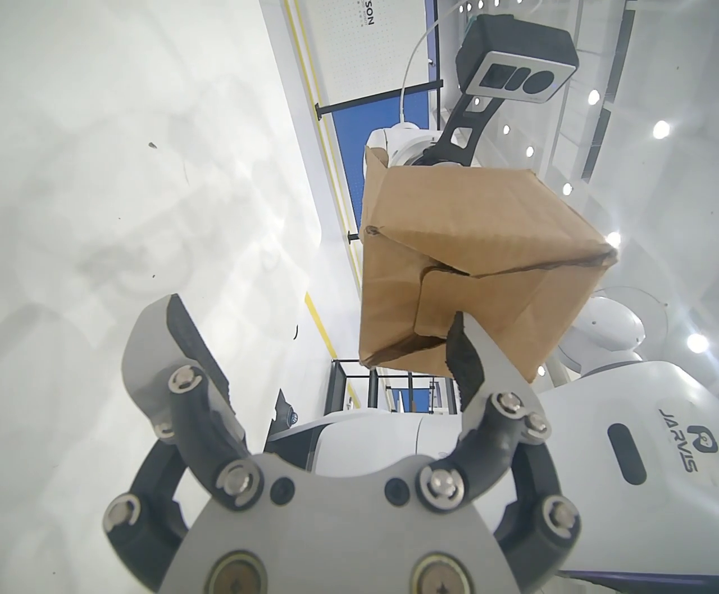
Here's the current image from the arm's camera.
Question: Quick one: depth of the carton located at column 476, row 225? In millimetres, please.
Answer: 106 millimetres

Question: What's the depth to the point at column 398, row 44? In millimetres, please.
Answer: 2137 millimetres

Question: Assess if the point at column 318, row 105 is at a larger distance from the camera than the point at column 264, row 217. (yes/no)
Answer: yes

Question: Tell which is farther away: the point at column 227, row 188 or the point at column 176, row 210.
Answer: the point at column 227, row 188

